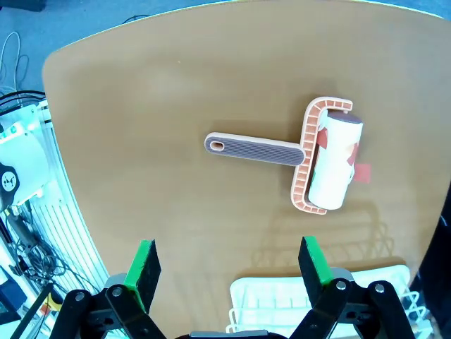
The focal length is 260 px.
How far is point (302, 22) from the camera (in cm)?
23.2
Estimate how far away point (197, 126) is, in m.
0.301
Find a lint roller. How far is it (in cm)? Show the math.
Pixel: (221, 144)
Edges: (204, 141), (304, 156)
Size in pixels = √((304 - 204)² + (156 - 141)²) = 101 px
True size ≈ 11.5 cm
Depth = focal length × true size / size in pixels = 260 × 11.5 / 101 = 29.6 cm
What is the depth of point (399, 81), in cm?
23.5
